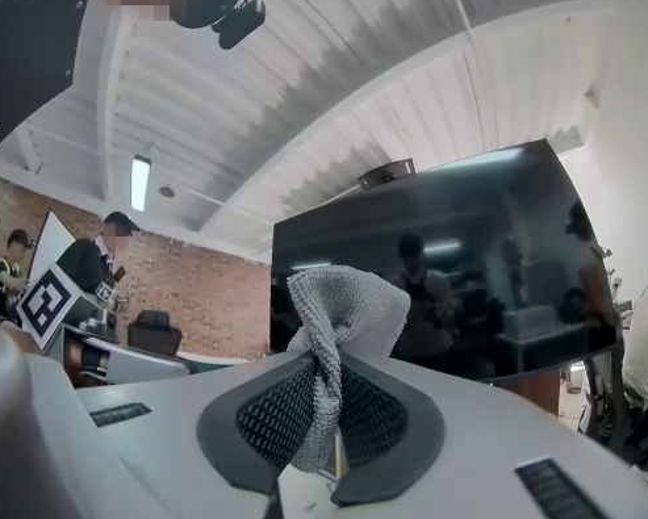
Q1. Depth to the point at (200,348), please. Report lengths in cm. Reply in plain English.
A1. The camera is separated from the point at (200,348) by 347.7 cm.

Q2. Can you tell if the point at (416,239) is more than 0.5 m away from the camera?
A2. yes

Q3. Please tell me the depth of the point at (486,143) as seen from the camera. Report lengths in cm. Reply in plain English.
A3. Seen from the camera, the point at (486,143) lies at a depth of 205.5 cm.

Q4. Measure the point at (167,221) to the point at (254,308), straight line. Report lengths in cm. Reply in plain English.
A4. The actual distance between the point at (167,221) and the point at (254,308) is close to 275.8 cm.

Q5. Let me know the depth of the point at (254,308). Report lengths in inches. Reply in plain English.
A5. The point at (254,308) appears at a camera distance of 182.7 in.

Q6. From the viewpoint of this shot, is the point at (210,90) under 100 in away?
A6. yes

